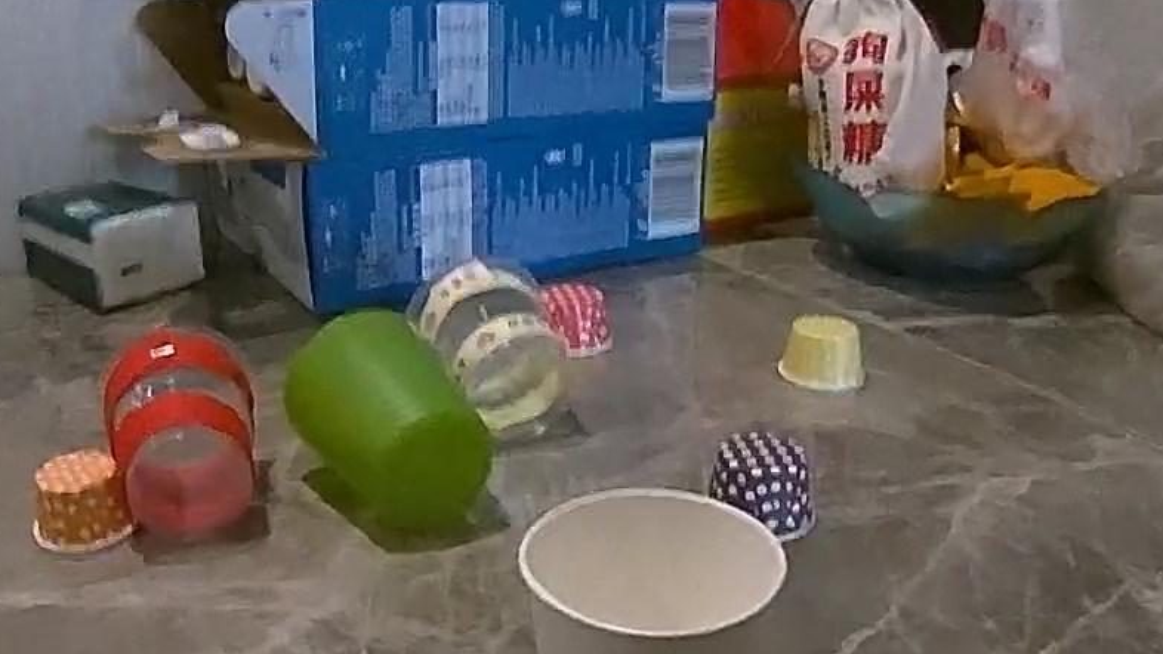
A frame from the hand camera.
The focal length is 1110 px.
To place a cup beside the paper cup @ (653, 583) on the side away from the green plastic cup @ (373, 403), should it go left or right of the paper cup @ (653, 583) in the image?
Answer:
Right.
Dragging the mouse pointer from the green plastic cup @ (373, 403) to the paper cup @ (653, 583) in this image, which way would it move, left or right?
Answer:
Right.
